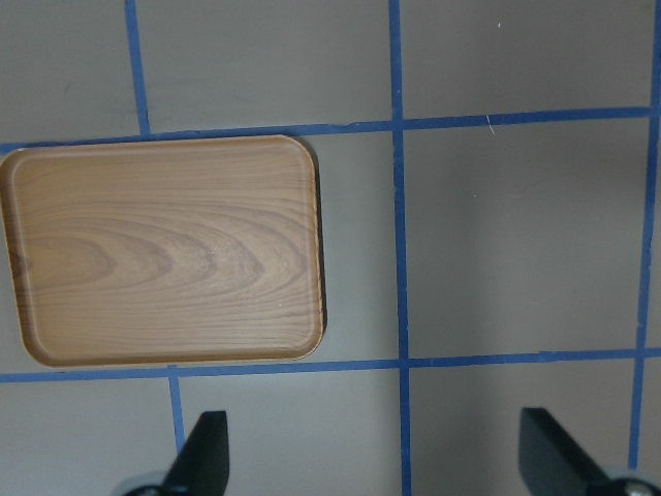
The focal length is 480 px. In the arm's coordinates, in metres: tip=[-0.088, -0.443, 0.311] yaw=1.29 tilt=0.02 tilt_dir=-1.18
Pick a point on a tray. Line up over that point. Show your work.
Tray: pixel (163, 250)
Going straight down, the gripper lands at: (352, 266)
Error right in the picture ≈ -0.190 m
Error up in the picture ≈ 0.021 m
Picture right, in the arm's axes = (cos(yaw), sin(yaw)) = (cos(1.29), sin(1.29)) = (0.277, 0.961)
Picture up, in the arm's axes = (-sin(yaw), cos(yaw)) = (-0.961, 0.277)
Move = error right × picture right + error up × picture up = -0.190 × (0.277, 0.961) + 0.021 × (-0.961, 0.277) = (-0.073, -0.177) m
Target = tip + move = (-0.088, -0.443) + (-0.073, -0.177) = (-0.161, -0.620) m
Length of the move = √((-0.073)² + (-0.177)²) = 0.191 m
Lined up before the move (within 0.02 m)? 0.191 ≥ 0.02, so no
